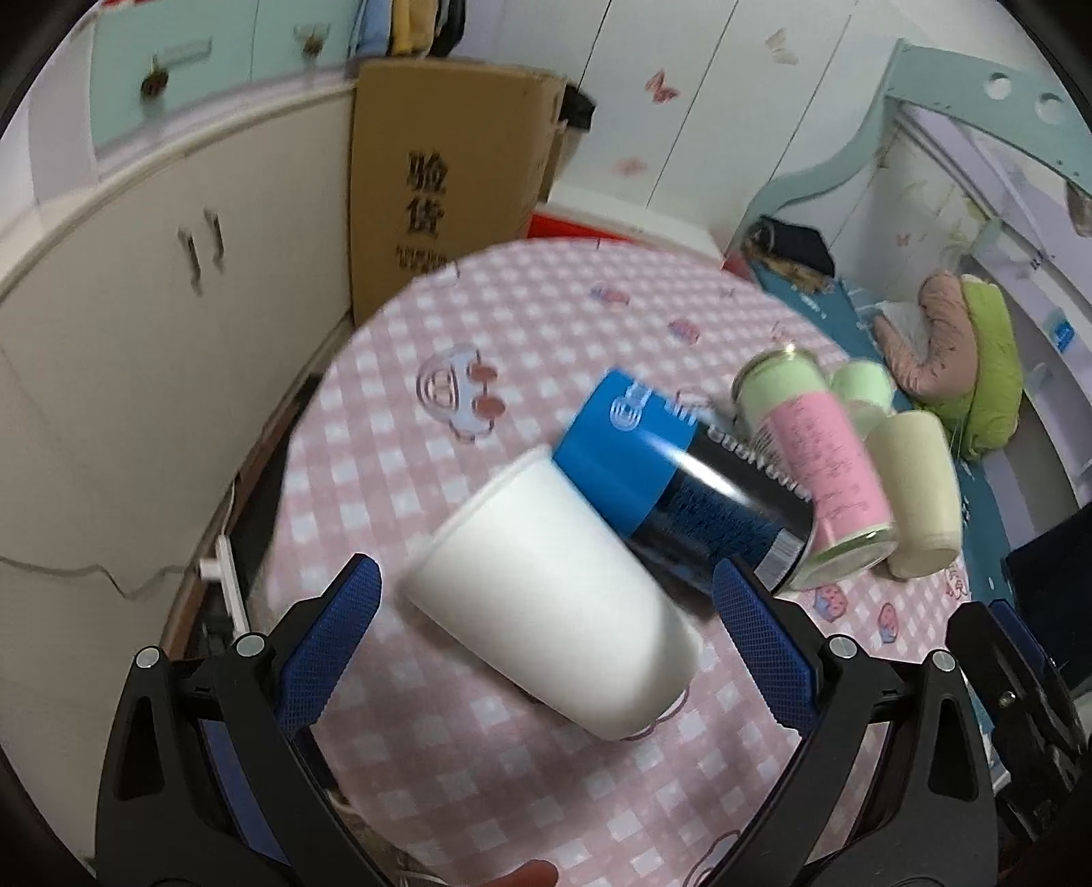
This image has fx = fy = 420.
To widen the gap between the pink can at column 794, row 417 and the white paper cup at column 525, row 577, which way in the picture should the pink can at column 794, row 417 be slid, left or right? right
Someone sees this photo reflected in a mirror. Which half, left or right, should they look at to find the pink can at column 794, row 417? left
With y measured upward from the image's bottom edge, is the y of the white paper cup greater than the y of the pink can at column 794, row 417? no
